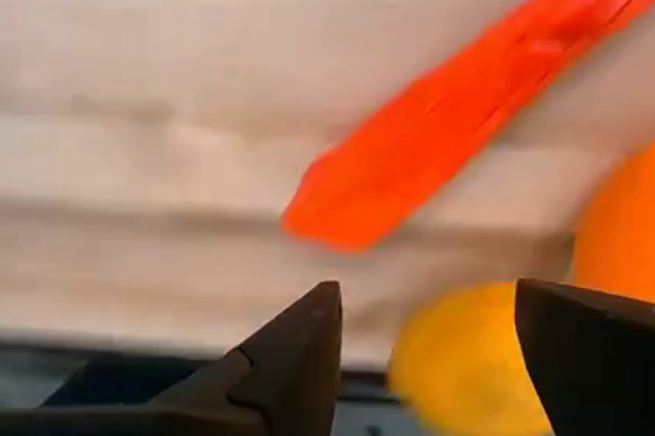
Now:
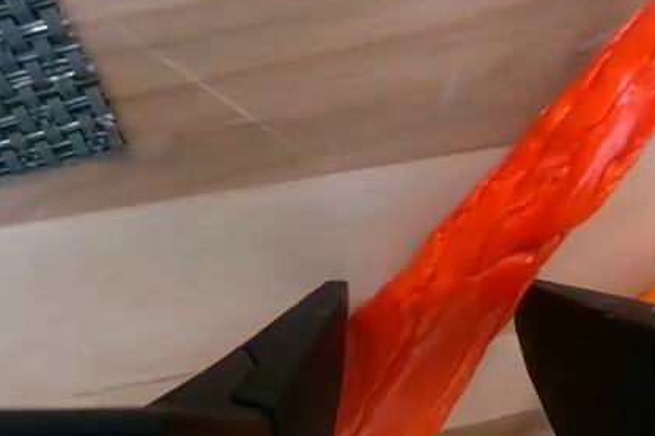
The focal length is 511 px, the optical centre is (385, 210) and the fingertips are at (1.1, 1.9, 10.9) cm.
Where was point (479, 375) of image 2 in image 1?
[472, 170]
